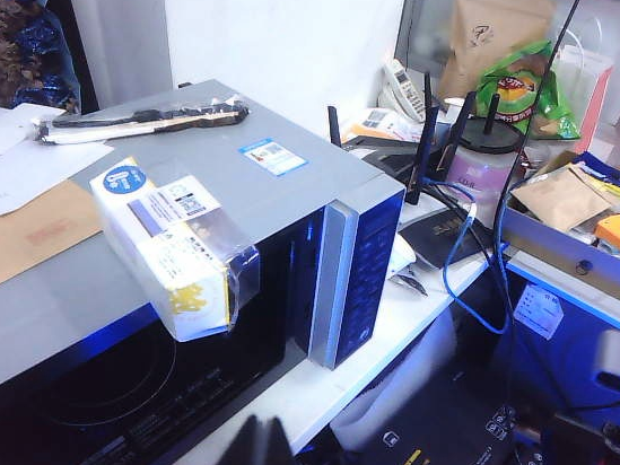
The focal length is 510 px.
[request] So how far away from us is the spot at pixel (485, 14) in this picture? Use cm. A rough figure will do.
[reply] 105
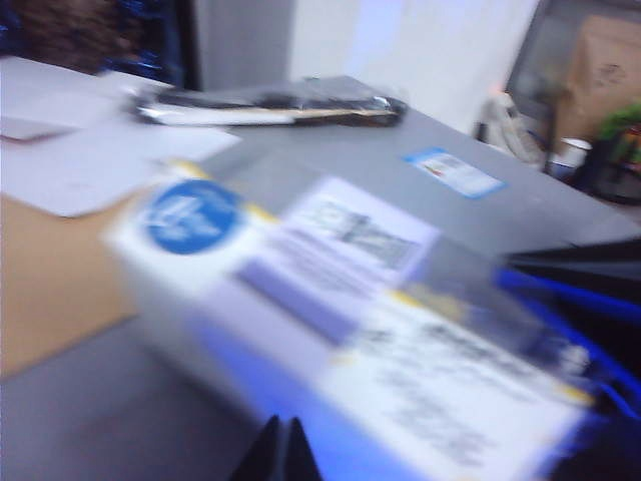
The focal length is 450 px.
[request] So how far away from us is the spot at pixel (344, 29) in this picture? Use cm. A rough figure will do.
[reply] 58
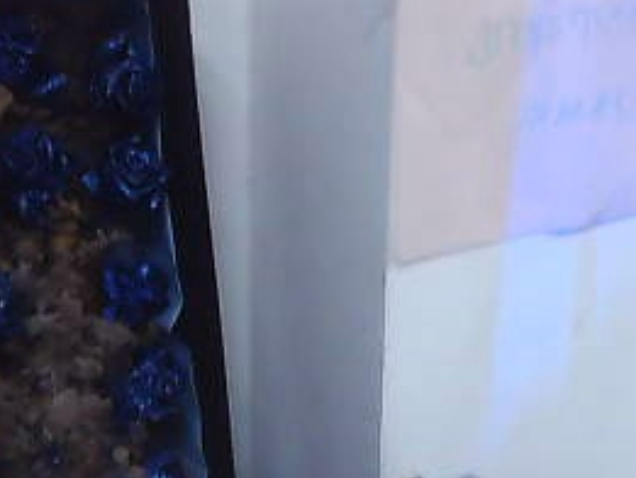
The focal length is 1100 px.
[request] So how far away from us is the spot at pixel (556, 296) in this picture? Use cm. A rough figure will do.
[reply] 86
